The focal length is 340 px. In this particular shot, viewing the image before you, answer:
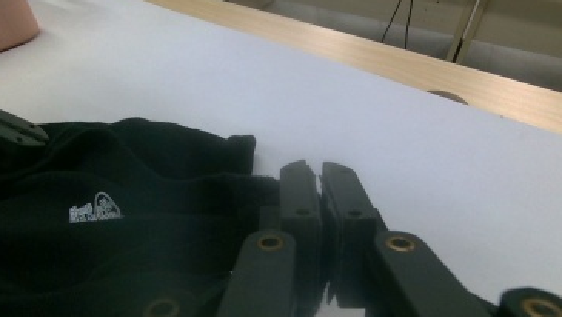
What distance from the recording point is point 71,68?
1.089 ft

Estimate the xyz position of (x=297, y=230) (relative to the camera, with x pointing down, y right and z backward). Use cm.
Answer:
(1.7, 0.4, -7.7)

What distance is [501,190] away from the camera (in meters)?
0.22

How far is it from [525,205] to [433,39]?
4.573 ft

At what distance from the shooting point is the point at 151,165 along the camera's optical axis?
0.695 ft

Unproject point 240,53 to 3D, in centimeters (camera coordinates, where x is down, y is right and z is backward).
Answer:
(-10.8, -4.1, -34.7)

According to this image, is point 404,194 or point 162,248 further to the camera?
point 404,194

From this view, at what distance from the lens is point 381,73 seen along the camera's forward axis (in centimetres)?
35.4

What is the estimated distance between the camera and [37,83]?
0.31 m

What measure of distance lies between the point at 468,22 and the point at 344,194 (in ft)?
4.62

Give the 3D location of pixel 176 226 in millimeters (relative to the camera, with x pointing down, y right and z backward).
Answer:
(35, -53, -168)

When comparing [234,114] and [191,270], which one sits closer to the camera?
[191,270]

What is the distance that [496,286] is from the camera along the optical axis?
0.17 m

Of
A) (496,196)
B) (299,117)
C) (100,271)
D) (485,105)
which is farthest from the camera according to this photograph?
(485,105)

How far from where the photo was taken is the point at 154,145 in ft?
0.72

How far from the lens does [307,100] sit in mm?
288

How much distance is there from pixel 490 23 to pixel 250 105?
127.3cm

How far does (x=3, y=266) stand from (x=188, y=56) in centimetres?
24.5

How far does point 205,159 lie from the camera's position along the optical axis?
0.22m

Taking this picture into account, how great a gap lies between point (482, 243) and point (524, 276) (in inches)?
0.96

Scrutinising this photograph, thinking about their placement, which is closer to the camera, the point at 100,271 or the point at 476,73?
the point at 100,271

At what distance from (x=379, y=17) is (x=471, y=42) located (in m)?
0.36

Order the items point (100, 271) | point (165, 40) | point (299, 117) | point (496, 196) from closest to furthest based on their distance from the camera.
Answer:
point (100, 271) → point (496, 196) → point (299, 117) → point (165, 40)
